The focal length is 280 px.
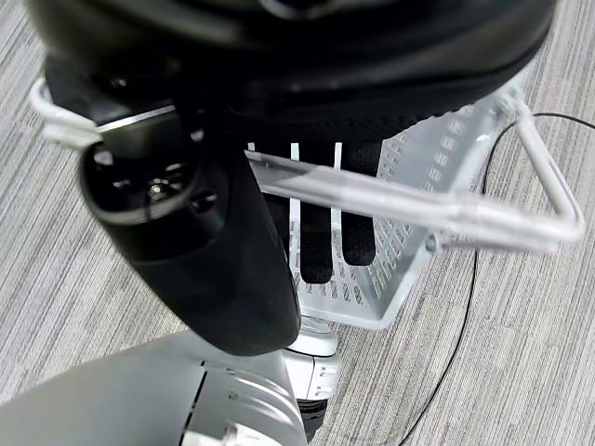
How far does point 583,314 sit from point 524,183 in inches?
13.30

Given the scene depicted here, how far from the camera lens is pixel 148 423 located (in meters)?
0.125

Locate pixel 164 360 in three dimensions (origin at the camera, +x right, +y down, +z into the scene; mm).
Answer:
(-83, 80, 177)

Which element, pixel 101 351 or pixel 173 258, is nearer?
pixel 173 258

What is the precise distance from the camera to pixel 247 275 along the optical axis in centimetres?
7.0

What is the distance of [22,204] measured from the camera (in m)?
0.707

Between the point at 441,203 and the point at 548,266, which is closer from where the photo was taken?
the point at 441,203

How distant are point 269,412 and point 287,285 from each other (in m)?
0.111

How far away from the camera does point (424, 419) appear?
0.629m

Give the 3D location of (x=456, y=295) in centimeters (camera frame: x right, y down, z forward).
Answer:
(37.7, 15.0, 66.0)

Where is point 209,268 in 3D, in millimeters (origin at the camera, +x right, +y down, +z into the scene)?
(-19, 8, 62)

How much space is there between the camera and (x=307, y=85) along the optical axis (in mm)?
49

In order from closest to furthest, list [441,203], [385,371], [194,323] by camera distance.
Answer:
1. [194,323]
2. [441,203]
3. [385,371]

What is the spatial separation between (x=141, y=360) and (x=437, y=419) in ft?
2.307

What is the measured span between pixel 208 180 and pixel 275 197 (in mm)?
50

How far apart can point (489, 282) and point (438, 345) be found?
191 mm

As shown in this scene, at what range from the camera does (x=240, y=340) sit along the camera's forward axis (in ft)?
0.285

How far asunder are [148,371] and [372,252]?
0.146 m

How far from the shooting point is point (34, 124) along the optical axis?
2.402ft

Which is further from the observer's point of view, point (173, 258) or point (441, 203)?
point (441, 203)

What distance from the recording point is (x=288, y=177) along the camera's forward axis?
0.096 metres

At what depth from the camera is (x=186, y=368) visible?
0.563ft

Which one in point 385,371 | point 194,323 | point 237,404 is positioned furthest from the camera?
point 385,371
